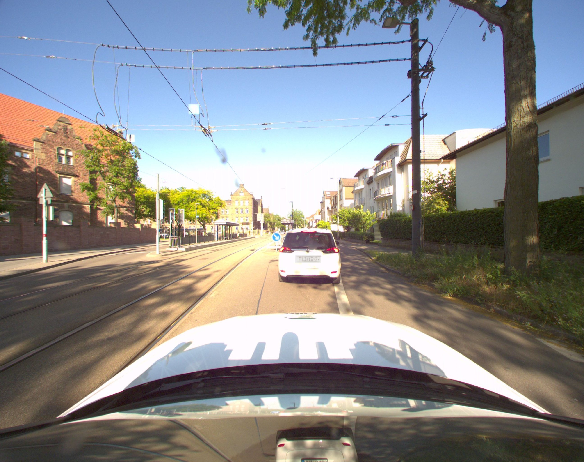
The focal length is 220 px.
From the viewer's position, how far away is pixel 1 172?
15.2 m

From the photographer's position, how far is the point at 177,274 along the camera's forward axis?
8.08 metres

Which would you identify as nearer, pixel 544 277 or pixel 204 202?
pixel 544 277

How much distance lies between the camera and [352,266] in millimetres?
9565

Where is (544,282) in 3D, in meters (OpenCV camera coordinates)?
(4.65, 0.98, 4.08)

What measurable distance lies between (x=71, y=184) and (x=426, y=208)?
148 ft

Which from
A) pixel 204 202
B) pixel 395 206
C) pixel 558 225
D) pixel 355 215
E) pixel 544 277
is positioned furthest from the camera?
pixel 204 202

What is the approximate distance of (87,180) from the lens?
3259 cm

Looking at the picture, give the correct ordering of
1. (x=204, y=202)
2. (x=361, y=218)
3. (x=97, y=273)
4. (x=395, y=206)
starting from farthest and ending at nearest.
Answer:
(x=204, y=202), (x=361, y=218), (x=395, y=206), (x=97, y=273)

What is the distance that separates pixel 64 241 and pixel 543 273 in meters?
28.2

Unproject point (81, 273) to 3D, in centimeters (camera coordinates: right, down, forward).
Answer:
(-844, 171, 861)

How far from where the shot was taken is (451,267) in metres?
5.74

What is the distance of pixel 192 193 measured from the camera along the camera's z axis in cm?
5277

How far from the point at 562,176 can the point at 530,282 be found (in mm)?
11002

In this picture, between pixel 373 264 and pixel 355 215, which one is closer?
pixel 373 264

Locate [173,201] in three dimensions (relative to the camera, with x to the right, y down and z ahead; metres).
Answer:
(-29.03, -6.66, 51.89)

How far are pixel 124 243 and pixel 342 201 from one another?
40.7m

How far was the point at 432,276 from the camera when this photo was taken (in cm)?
618

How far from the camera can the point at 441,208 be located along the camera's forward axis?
53.0 feet

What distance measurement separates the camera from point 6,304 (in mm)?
5056

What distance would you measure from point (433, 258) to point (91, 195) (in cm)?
3963

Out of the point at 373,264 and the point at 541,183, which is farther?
the point at 541,183

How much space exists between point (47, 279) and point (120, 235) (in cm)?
2172
